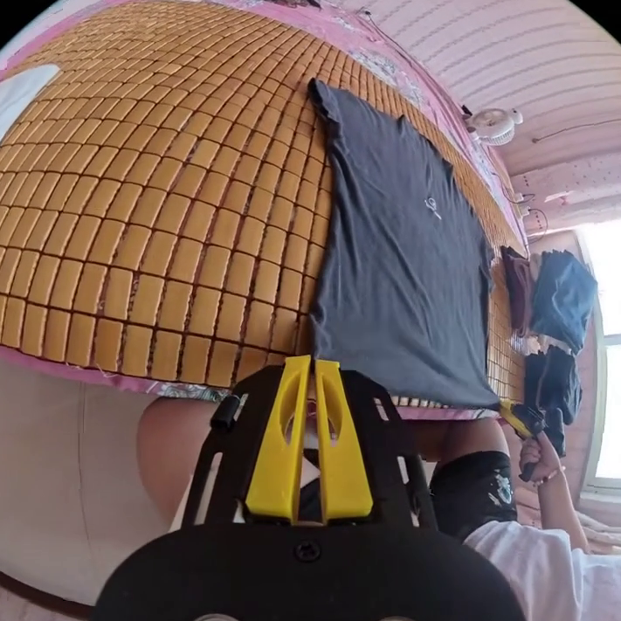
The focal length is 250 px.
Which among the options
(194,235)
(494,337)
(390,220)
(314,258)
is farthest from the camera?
(494,337)

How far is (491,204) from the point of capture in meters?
0.838

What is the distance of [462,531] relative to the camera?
0.270 metres

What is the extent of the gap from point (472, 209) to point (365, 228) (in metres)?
0.548

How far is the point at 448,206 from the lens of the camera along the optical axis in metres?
0.536

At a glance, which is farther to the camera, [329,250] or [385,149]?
[385,149]

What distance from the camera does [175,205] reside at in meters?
0.214

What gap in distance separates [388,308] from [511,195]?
1.597m

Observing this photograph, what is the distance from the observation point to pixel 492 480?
14.23 inches

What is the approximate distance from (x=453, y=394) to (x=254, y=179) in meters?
0.476

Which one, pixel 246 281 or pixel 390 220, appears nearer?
pixel 246 281

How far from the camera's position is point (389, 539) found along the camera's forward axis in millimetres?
38

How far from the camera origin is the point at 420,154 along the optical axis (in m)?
0.521

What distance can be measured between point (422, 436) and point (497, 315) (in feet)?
1.430

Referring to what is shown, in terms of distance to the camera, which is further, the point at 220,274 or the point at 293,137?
the point at 293,137

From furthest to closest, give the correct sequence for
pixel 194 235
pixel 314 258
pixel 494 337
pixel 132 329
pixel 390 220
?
pixel 494 337, pixel 390 220, pixel 314 258, pixel 194 235, pixel 132 329

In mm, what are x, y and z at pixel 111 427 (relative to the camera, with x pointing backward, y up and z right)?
(-521, -307, -588)

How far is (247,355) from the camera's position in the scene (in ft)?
0.742

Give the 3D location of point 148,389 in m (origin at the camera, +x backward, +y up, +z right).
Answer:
(-0.198, -0.069, -0.156)

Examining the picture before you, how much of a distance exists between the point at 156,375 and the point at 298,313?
5.92 inches

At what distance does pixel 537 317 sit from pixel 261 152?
0.896 m

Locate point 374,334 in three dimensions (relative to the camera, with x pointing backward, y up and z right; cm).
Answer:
(-31.2, -2.9, 8.3)

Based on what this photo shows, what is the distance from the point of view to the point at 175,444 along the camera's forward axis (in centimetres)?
18.8
